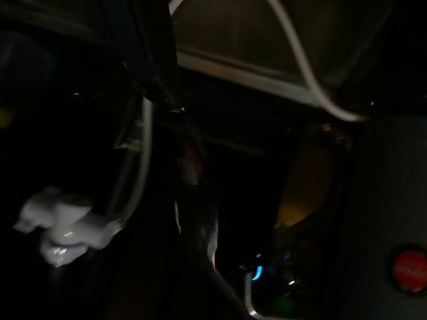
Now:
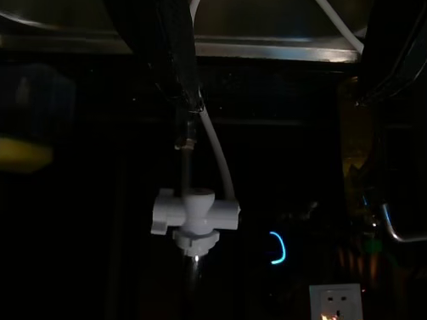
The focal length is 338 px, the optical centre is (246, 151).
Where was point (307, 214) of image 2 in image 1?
[237, 248]
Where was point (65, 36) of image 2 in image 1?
[44, 13]
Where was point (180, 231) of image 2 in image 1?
[44, 234]
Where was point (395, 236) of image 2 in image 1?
[252, 312]
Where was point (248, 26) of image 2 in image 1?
[217, 45]
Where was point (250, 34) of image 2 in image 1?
[217, 53]
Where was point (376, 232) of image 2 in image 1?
[292, 290]
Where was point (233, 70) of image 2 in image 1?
[198, 84]
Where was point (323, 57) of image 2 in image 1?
[288, 94]
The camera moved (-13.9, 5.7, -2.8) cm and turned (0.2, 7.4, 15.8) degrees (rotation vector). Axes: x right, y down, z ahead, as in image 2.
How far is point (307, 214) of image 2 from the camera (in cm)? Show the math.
In image 1: (237, 248)
Lens distortion: small
Without the rotation = (237, 248) rotated by (-0.2, -7.4, -15.8) degrees = (221, 255)
Disparity in x = 221 − 307 = -86 px
Pixels from centre = 221 − 246 = -25 px
Depth = (focal length × move right − pixels from centre × move ahead) / disparity = (338 × (-13.9) − (-25) × (-2.8)) / (-86) = (-4698.2 − 70) / (-86) = -4768.2 / (-86) = 55.4 cm
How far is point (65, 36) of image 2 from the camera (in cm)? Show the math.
In image 1: (44, 13)
Lens distortion: small
Without the rotation = (44, 13) rotated by (-0.2, -7.4, -15.8) degrees = (-54, 73)
Disparity in x = -54 − 65 = -119 px
Pixels from centre = -54 − 246 = -300 px
Depth = (focal length × move right − pixels from centre × move ahead) / disparity = (338 × (-13.9) − (-300) × (-2.8)) / (-119) = (-4698.2 − 840) / (-119) = -5538.2 / (-119) = 46.5 cm
